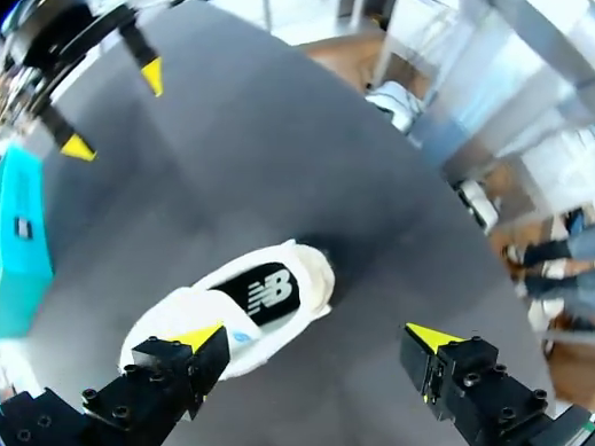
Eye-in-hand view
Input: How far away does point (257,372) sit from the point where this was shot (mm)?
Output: Point (257,372) sits 251 millimeters from the camera.
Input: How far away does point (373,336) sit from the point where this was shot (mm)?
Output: Point (373,336) sits 260 millimeters from the camera.
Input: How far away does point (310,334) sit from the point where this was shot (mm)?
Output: Point (310,334) sits 263 millimeters from the camera.
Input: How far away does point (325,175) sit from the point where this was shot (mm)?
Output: Point (325,175) sits 313 millimeters from the camera.
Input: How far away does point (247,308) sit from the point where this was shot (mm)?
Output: Point (247,308) sits 235 millimeters from the camera.
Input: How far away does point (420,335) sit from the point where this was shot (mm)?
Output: Point (420,335) sits 82 millimeters from the camera.
